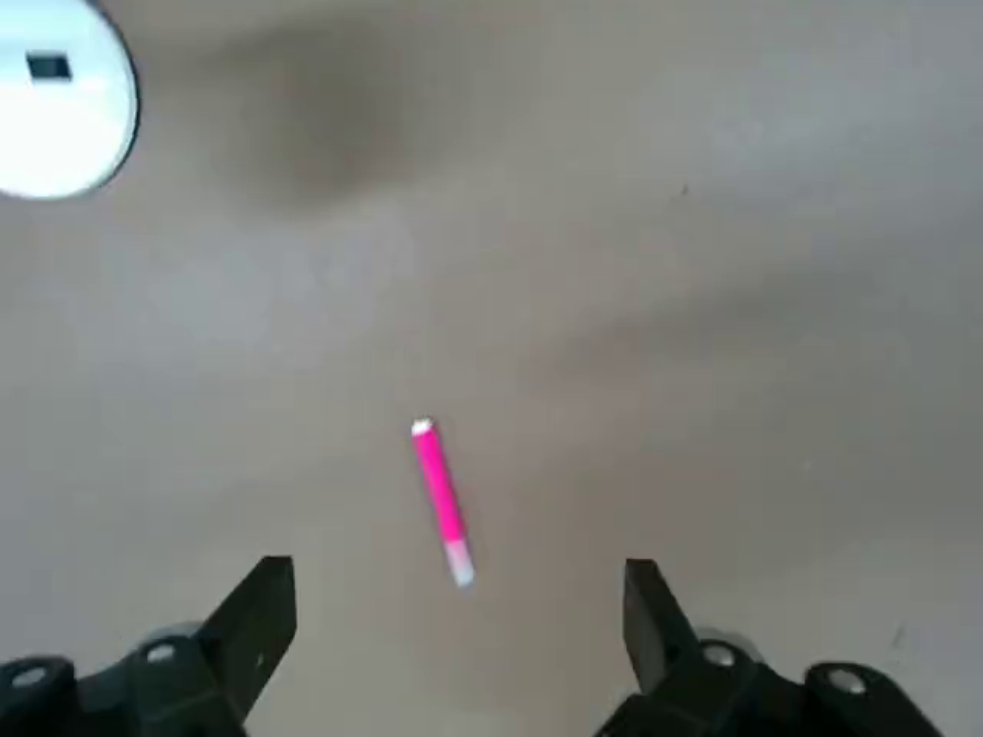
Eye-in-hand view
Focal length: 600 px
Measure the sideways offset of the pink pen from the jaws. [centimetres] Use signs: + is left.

3.5

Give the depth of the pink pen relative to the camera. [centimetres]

44.8

